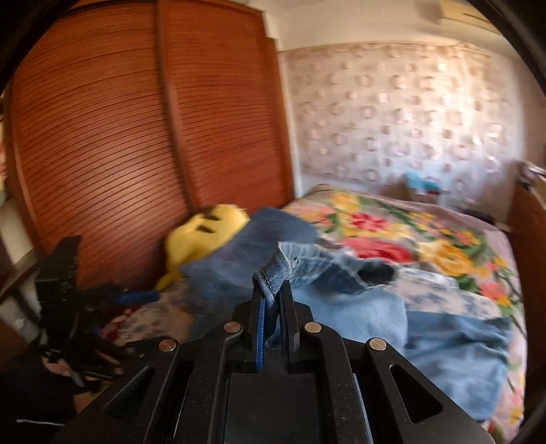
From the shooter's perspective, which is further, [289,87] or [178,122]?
[289,87]

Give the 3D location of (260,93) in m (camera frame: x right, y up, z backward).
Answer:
(-0.052, 0.844, -1.131)

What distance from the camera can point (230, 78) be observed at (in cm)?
92.1

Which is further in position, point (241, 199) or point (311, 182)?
point (311, 182)

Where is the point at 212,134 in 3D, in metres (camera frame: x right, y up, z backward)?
(-0.274, 0.474, -0.956)

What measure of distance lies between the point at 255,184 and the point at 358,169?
1.153 m

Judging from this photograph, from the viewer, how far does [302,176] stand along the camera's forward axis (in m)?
2.280

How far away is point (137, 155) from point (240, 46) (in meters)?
0.859

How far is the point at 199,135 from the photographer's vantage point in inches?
35.45

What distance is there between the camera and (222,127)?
988 millimetres

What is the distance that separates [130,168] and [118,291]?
64.3cm

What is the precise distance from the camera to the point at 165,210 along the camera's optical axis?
0.839 meters

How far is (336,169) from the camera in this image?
201.6cm

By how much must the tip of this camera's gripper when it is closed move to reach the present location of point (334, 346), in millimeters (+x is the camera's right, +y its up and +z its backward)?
(22, -3, 65)

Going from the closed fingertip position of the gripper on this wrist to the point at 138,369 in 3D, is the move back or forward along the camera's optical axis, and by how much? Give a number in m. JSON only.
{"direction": "back", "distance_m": 0.078}

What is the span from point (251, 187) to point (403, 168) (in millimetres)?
1383

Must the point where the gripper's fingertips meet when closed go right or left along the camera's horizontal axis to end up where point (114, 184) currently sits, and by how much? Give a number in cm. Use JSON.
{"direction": "left", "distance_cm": 56.1}

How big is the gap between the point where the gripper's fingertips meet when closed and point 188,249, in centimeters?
76.2

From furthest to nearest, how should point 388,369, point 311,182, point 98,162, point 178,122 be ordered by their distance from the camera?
point 311,182
point 178,122
point 98,162
point 388,369

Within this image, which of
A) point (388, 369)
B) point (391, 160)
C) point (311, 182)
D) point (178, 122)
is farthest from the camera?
point (311, 182)

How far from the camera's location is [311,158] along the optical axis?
213.7 cm

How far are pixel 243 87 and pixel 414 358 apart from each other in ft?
4.325

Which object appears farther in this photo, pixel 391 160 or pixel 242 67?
pixel 391 160

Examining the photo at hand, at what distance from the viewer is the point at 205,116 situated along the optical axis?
89.1cm

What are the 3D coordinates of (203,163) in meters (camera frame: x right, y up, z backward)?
(-0.310, 0.323, -0.957)

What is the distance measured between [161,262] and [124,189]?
354mm

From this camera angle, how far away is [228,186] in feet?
3.673
